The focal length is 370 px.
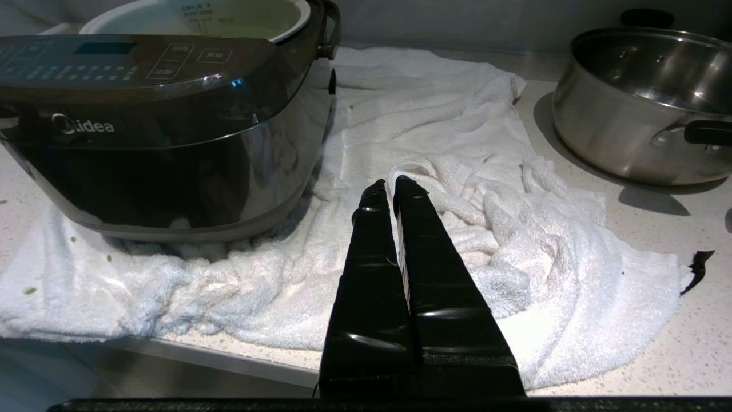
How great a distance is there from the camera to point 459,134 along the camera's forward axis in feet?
1.704

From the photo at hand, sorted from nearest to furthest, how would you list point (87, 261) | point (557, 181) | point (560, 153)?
point (87, 261)
point (557, 181)
point (560, 153)

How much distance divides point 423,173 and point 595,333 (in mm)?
236

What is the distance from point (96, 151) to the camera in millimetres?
261

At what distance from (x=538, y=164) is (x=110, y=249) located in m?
0.487

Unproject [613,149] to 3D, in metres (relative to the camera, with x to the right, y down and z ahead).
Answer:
(0.311, -0.073, 0.451)

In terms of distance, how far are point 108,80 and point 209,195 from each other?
10.1 cm

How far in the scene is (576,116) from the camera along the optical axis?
0.476 meters

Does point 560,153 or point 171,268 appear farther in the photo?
point 560,153

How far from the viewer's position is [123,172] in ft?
0.901

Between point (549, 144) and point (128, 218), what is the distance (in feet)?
1.691

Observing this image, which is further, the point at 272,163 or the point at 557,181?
the point at 557,181

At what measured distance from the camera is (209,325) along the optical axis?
12.75 inches

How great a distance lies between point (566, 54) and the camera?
2.155 ft

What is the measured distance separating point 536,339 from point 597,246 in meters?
0.143

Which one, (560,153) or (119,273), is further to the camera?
(560,153)

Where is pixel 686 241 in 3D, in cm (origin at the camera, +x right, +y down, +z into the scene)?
(36.4, 3.6, 40.7)

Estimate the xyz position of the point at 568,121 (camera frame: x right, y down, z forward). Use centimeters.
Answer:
(27.7, -11.8, 49.1)

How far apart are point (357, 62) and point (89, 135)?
49.6cm

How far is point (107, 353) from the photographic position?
0.421m

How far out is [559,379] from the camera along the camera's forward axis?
0.290 meters

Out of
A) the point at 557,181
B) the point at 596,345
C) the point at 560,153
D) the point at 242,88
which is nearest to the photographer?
the point at 242,88

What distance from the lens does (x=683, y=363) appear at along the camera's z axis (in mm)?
309
